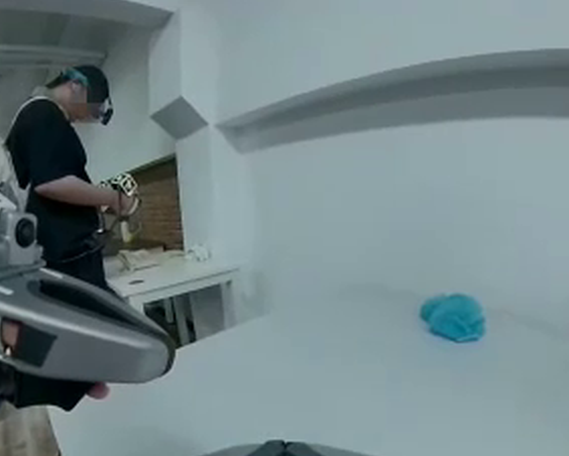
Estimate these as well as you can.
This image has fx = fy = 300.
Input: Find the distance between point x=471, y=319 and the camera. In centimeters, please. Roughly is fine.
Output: 59 cm
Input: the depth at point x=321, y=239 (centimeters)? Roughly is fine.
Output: 133 cm
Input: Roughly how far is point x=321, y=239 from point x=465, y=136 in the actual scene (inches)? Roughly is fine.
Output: 27 in
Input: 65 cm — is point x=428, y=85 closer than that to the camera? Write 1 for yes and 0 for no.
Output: 0
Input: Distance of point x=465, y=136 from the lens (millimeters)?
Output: 915 mm
